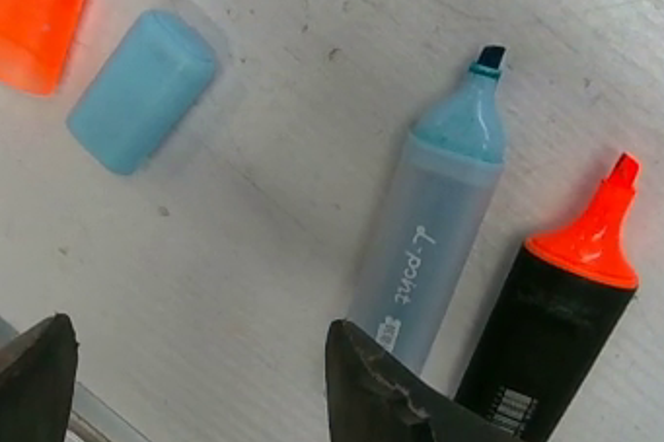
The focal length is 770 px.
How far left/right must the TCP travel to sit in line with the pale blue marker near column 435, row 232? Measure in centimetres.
To be in line with the pale blue marker near column 435, row 232, the fingertips should slide 5.5 cm to the right.
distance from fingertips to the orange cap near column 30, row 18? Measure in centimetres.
From the end effector fingertips to the orange cap near column 30, row 18 it is 10.6 cm.
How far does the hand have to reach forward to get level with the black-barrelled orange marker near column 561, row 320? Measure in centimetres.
The axial distance from the jaws to the black-barrelled orange marker near column 561, row 320 is 2.0 cm.
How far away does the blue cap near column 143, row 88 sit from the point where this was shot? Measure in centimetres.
In camera coordinates, the blue cap near column 143, row 88 has a depth of 19.2 cm.
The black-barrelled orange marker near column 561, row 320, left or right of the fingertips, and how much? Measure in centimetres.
To be in line with the black-barrelled orange marker near column 561, row 320, the fingertips should slide 8.5 cm to the right.
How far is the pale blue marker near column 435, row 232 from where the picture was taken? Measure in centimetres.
From the look of it, the pale blue marker near column 435, row 232 is 18.4 cm from the camera.
